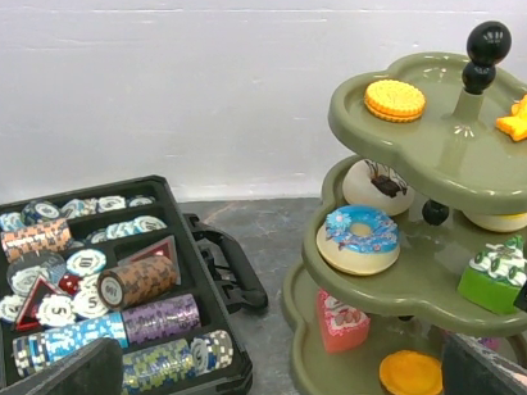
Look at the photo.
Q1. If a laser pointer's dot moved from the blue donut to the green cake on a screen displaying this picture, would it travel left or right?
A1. Right

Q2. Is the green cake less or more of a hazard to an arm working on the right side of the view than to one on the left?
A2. More

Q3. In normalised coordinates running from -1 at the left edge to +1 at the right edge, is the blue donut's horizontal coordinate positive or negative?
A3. Positive

